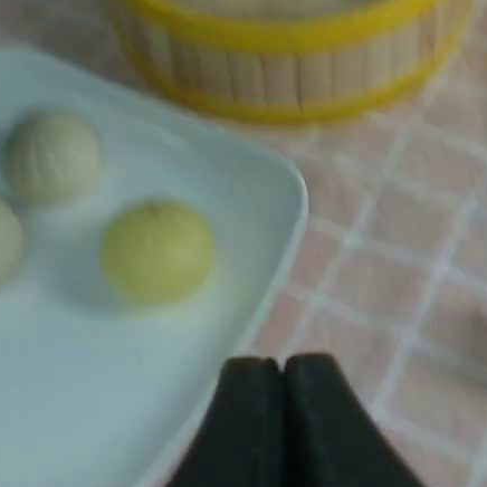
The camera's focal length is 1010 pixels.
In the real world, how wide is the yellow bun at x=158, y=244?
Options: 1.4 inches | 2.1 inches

2.1 inches

